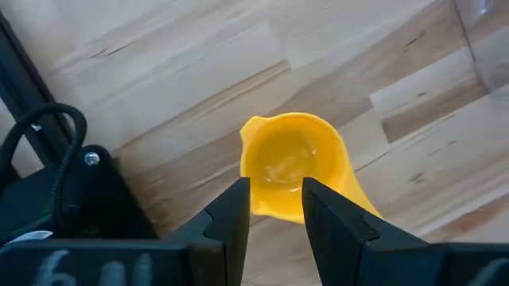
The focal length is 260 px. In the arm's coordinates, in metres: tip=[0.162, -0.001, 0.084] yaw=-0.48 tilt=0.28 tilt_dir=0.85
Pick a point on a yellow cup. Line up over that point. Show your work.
Yellow cup: at (294, 149)
Where the gripper would land: (262, 160)
Gap right in the image ≈ 0.025 m
Gap up in the image ≈ 0.008 m
Image right, in the arm's axes = (cos(yaw), sin(yaw)) = (cos(-0.48), sin(-0.48)) = (0.887, -0.462)
Image up, in the arm's axes = (-sin(yaw), cos(yaw)) = (0.462, 0.887)
Move = gap right × image right + gap up × image up = 0.025 × (0.887, -0.462) + 0.008 × (0.462, 0.887) = (0.026, -0.004) m
Goal = tip + move = (0.162, -0.001) + (0.026, -0.004) = (0.188, -0.005) m
Length of the move = √(0.026² + (-0.004)²) = 0.026 m
Lined up already (within 0.02 m)? 0.026 ≥ 0.02, so no
